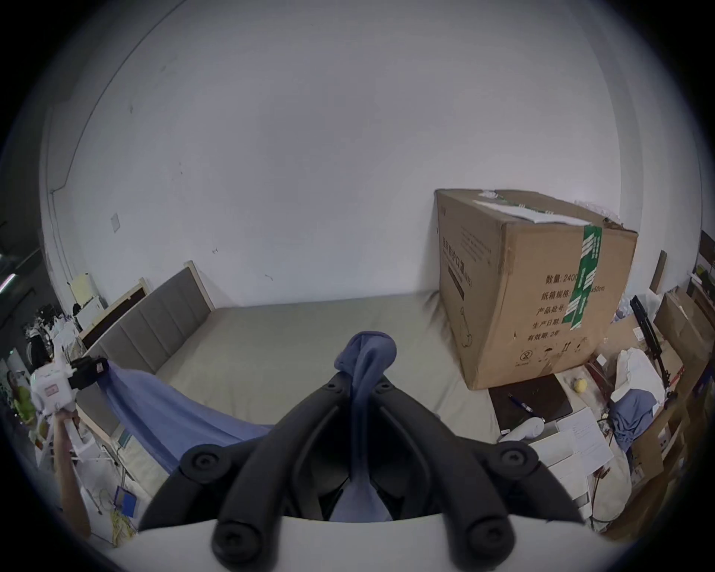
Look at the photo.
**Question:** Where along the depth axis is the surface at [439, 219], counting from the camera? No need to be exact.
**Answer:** Its depth is about 85 cm.

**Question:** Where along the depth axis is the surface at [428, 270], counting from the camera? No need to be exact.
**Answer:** Its depth is about 101 cm.

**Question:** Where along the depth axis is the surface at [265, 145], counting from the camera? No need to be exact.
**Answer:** Its depth is about 79 cm.

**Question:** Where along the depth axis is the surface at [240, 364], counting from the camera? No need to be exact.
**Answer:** Its depth is about 78 cm.

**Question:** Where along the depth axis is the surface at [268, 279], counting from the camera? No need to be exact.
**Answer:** Its depth is about 115 cm.

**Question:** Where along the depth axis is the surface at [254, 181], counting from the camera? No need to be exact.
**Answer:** Its depth is about 88 cm.

